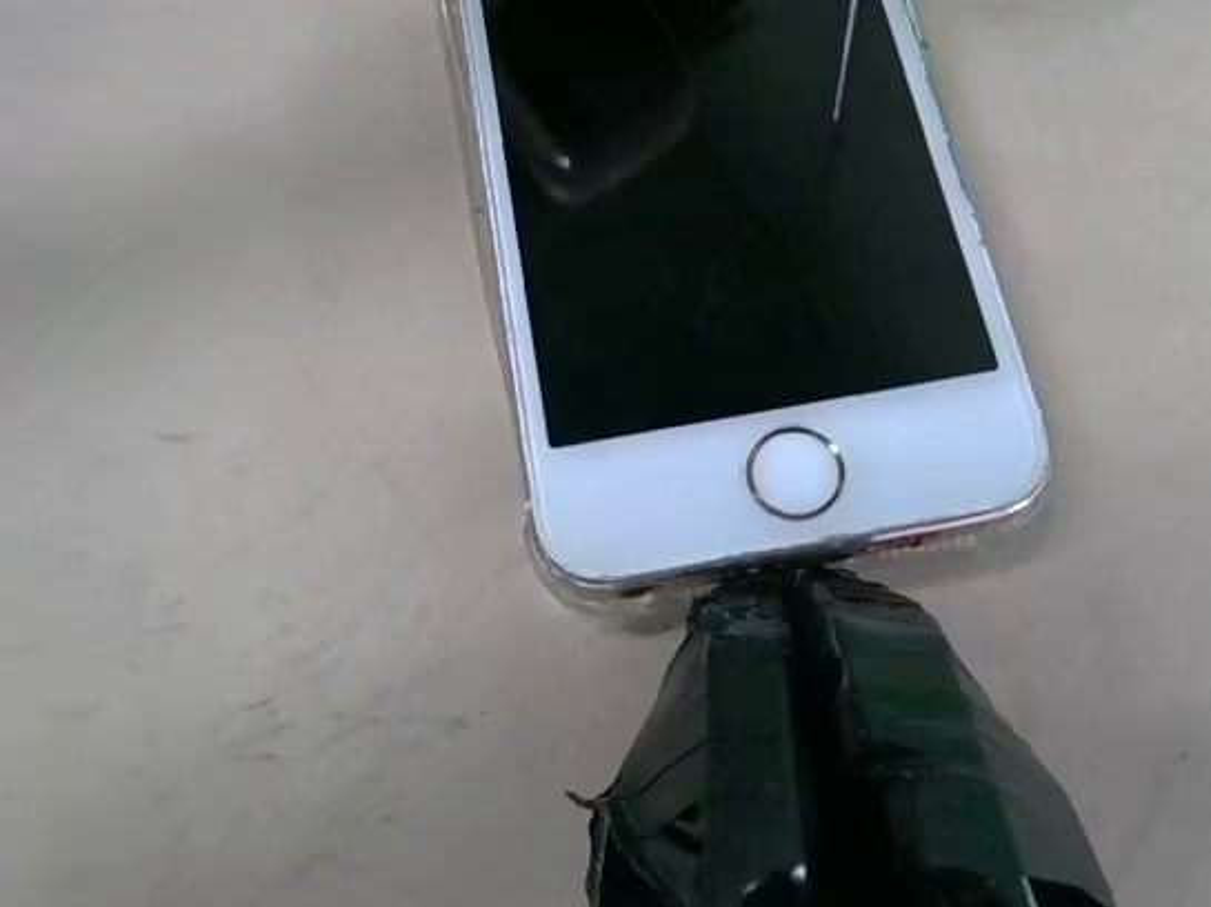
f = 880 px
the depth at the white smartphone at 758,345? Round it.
0.10 m
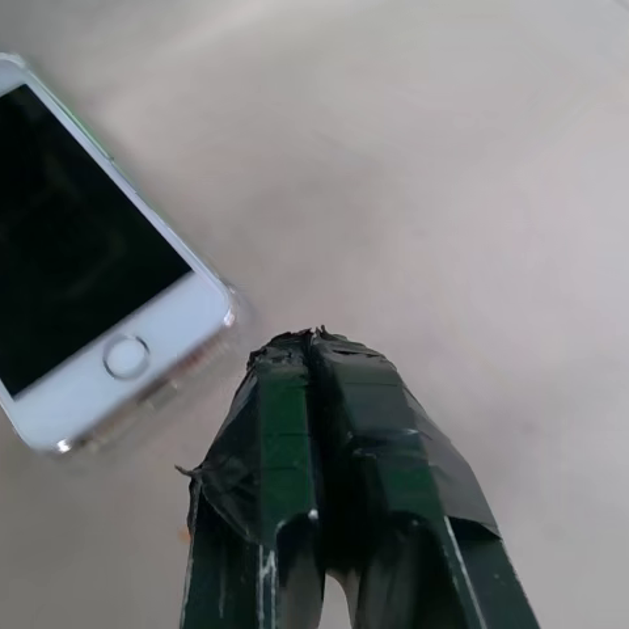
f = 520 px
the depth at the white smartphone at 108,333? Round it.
0.12 m
